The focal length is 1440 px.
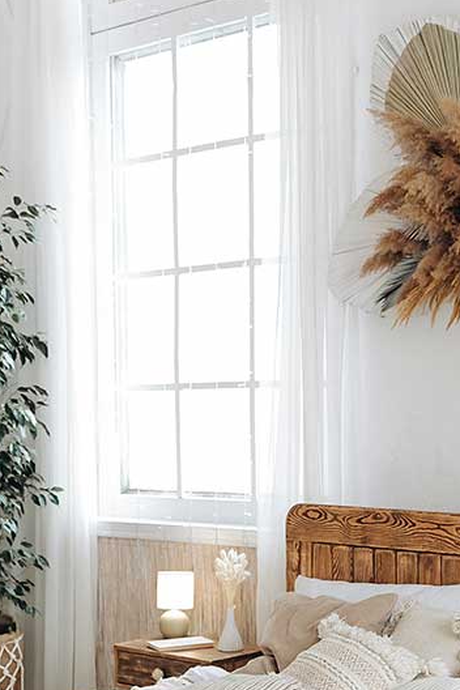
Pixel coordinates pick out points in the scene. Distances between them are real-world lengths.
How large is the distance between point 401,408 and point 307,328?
1.34 ft

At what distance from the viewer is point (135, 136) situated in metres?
5.65

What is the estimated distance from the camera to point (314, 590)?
442cm

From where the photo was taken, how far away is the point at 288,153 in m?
4.83

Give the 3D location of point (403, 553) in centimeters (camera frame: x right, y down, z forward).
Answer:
(53, 64, 435)

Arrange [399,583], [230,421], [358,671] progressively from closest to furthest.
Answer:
[358,671] → [399,583] → [230,421]

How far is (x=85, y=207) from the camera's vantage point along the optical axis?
566 centimetres

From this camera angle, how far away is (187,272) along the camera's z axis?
537cm

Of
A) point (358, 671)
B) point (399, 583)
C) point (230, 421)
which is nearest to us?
point (358, 671)

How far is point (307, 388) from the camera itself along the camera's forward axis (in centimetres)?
469

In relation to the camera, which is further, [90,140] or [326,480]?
[90,140]

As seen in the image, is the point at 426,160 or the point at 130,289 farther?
the point at 130,289

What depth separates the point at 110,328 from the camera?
561 cm

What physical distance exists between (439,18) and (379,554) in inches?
65.0

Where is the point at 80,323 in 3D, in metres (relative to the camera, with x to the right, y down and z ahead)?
(-0.58, -0.08, 5.60)

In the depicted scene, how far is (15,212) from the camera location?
5.66 metres

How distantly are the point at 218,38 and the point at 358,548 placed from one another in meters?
1.99

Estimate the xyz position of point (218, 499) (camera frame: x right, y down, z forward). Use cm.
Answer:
(-4, 56, 517)

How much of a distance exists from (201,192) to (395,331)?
1091mm

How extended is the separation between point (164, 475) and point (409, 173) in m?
1.63

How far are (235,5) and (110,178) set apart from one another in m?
0.85

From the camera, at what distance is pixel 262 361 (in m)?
5.06

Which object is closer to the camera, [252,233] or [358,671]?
[358,671]
